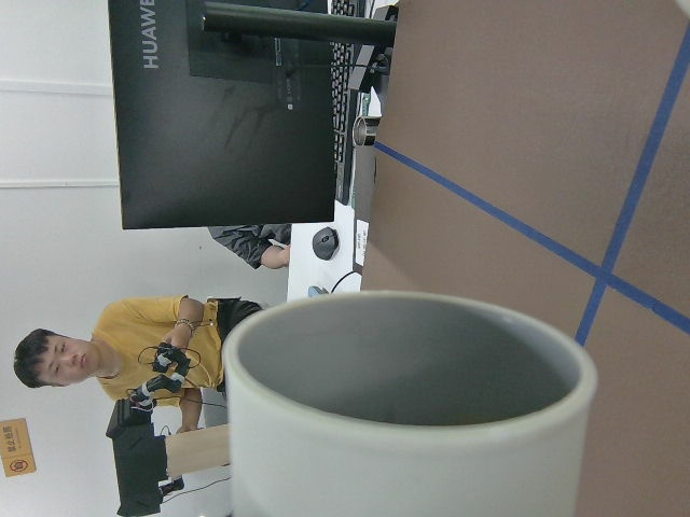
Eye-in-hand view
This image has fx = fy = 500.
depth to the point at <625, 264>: 0.369 m
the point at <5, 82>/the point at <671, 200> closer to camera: The point at <671, 200>
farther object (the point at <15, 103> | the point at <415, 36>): The point at <15, 103>
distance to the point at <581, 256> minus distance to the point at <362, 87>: -0.435 m
